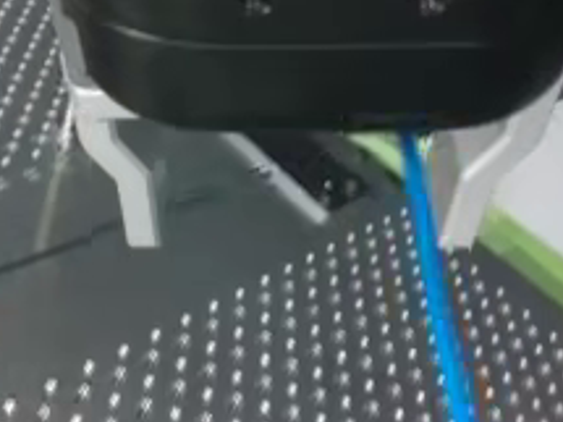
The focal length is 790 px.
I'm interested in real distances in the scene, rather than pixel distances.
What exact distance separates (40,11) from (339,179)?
9.92 inches

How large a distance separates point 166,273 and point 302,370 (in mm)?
88

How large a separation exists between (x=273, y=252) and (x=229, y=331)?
2.84 inches

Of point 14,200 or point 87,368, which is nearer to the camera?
point 87,368

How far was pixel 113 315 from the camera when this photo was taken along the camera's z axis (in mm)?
388

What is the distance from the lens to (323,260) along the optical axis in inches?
18.67

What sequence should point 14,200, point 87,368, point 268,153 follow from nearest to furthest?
point 87,368, point 14,200, point 268,153

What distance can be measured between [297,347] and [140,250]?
9.9 cm

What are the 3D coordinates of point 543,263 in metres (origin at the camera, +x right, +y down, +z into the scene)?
(0.178, 0.036, 0.554)

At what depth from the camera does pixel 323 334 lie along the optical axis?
42.9cm

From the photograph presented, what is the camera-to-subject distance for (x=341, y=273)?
1.546 ft

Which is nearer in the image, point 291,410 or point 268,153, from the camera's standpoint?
point 291,410

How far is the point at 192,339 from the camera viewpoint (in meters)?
0.39

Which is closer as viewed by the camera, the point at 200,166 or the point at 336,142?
the point at 200,166

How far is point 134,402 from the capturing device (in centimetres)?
35.6

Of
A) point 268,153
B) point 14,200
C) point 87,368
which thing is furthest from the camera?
point 268,153

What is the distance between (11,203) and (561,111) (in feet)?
1.75

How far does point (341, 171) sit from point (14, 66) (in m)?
0.23

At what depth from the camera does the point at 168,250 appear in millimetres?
435

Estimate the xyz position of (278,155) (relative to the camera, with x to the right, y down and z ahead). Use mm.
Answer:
(-2, -37, 532)

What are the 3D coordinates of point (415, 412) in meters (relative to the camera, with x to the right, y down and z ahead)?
(0.067, 0.102, 0.410)

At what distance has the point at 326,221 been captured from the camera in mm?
504

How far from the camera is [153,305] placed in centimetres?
40.2
